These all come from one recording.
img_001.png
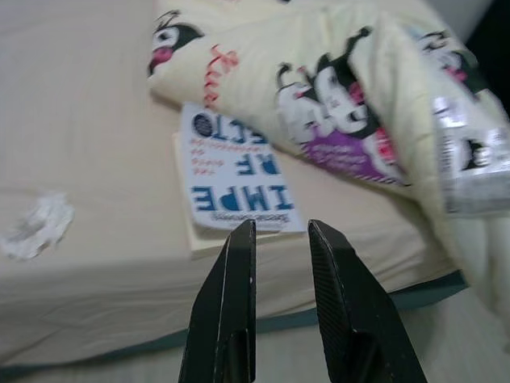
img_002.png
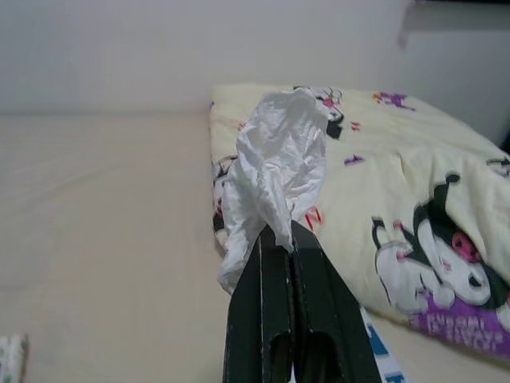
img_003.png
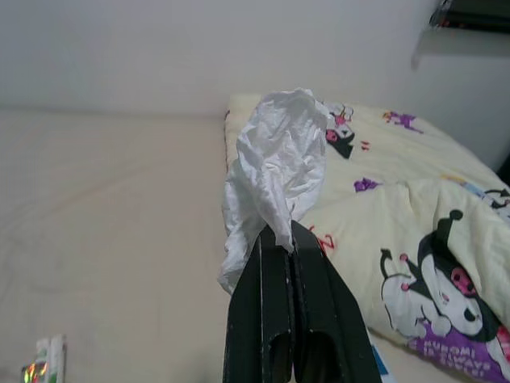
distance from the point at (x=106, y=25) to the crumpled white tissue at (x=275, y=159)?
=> Approx. 927 millimetres.
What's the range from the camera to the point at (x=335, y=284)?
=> Approx. 76 millimetres.
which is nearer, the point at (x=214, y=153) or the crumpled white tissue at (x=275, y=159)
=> The crumpled white tissue at (x=275, y=159).
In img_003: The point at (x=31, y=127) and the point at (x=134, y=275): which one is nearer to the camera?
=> The point at (x=134, y=275).
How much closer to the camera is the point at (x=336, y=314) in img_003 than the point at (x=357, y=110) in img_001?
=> 411 millimetres.
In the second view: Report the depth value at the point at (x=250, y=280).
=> Approx. 76 millimetres.
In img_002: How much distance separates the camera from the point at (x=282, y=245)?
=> Approx. 85 millimetres.
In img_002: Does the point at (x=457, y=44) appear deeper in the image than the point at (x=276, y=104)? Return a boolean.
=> True
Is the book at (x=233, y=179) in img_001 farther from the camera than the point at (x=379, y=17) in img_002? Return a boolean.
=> False
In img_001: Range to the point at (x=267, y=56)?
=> Approx. 518 millimetres.
